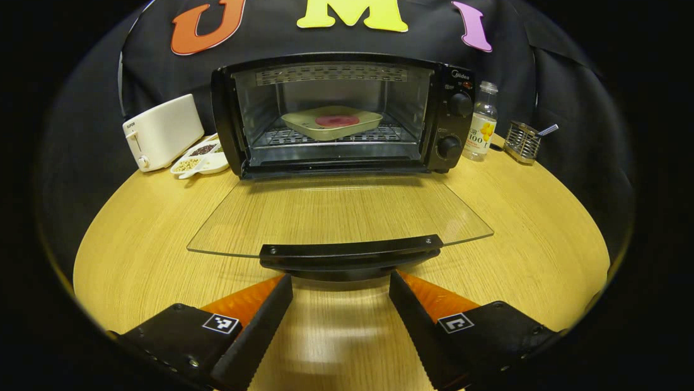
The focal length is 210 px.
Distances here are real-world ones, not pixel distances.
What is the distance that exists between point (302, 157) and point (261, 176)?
0.214ft

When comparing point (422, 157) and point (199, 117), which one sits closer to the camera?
point (422, 157)

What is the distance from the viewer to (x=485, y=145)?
303 mm

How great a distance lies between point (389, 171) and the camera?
267 mm

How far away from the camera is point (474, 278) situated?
0.148 meters

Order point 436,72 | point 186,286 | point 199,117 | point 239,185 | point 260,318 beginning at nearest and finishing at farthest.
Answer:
point 260,318, point 186,286, point 436,72, point 239,185, point 199,117

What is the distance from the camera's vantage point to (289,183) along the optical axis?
10.96 inches

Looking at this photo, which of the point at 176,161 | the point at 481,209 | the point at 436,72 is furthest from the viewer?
the point at 176,161

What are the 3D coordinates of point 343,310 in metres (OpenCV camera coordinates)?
(-0.002, 0.104, 0.136)

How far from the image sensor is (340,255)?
0.428 ft

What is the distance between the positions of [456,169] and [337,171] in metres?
0.200

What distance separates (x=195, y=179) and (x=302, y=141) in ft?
0.720

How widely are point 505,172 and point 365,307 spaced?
1.201 feet

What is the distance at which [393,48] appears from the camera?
42.1cm

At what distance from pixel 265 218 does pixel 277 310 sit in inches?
5.58

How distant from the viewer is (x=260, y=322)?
0.075 m

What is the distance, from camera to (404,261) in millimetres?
139

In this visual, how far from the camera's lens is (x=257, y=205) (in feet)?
0.786

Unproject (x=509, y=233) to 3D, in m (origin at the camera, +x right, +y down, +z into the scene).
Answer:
(0.204, 0.054, 0.187)

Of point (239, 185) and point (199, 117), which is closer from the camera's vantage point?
point (239, 185)

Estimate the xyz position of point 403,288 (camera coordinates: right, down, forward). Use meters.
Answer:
(0.037, 0.069, 0.115)

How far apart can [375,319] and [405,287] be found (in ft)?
0.154
